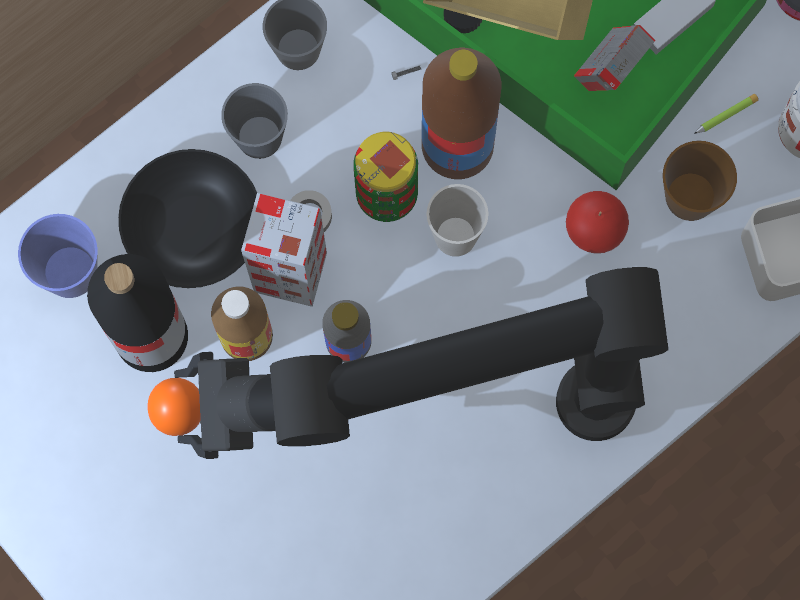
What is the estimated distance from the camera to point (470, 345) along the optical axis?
85.94 inches

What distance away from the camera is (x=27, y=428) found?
2.679 metres

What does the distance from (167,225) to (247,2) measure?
0.952 metres

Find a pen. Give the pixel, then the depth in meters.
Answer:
(727, 113), 2.748 meters

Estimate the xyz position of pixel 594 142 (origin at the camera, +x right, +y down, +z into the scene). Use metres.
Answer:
(0.226, -0.183, 2.635)

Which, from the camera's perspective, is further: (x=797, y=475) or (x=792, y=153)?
(x=797, y=475)

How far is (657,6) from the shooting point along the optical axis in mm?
2762

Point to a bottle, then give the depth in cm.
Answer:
[460,112], 250.3 cm

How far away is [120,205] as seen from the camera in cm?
269.8

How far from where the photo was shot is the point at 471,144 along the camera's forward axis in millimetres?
2603

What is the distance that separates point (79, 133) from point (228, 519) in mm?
1079

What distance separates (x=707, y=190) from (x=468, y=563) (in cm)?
53.3

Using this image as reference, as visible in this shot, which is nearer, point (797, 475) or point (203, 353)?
point (203, 353)

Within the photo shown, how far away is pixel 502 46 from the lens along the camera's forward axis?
2775mm

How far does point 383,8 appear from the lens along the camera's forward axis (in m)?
2.763

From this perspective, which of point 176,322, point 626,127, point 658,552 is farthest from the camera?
point 658,552

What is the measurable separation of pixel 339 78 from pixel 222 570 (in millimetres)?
613

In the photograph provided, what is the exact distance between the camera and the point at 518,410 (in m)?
2.681

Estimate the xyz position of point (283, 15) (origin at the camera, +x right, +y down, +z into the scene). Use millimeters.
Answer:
(-140, -343, 2736)
